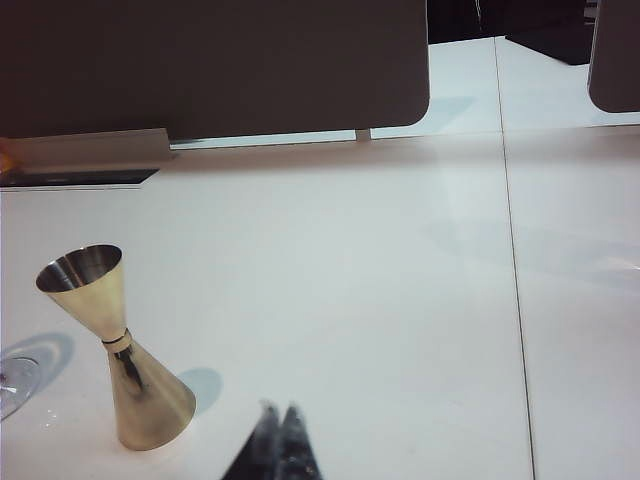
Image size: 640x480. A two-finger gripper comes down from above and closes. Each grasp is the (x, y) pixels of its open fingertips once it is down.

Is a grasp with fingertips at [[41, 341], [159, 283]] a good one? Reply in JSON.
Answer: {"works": true}

